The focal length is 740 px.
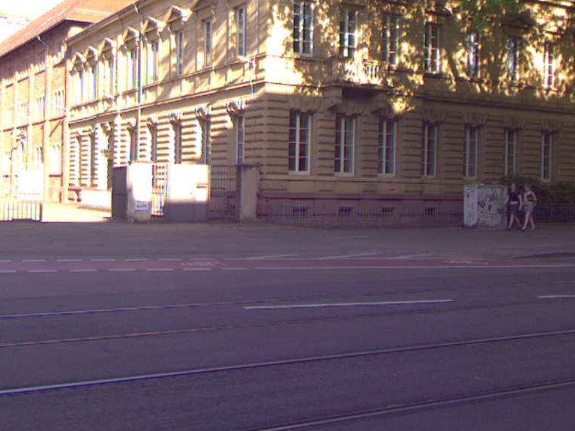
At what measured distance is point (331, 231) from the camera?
74.6ft

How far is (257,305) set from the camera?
910cm

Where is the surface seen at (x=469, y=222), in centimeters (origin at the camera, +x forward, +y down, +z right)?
(2811, 24, 660)

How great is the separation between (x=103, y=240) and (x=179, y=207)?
315 inches

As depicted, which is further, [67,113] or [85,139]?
[67,113]

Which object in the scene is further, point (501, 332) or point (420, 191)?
point (420, 191)

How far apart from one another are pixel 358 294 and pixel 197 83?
22653 mm

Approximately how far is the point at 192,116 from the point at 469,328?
24930mm

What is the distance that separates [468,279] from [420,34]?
70.3 feet

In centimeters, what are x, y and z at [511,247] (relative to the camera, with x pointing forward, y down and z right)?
(1939, 75, 556)

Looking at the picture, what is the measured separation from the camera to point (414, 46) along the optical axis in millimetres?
31267

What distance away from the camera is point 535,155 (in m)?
36.8

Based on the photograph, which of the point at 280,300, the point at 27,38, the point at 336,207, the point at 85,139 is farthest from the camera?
the point at 27,38

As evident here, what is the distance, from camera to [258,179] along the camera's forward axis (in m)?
27.3

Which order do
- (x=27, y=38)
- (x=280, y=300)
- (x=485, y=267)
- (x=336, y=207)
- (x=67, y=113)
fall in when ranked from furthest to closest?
(x=27, y=38) → (x=67, y=113) → (x=336, y=207) → (x=485, y=267) → (x=280, y=300)

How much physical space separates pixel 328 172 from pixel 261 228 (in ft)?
23.0

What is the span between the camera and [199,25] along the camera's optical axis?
31507 millimetres

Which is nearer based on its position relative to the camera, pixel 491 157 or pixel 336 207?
pixel 336 207

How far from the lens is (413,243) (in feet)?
65.5

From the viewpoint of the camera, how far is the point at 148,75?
36.2 meters

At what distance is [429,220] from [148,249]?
46.3 ft

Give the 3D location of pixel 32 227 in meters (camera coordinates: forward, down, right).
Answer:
(20.03, 0.33, -7.15)

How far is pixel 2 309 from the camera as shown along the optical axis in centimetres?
826
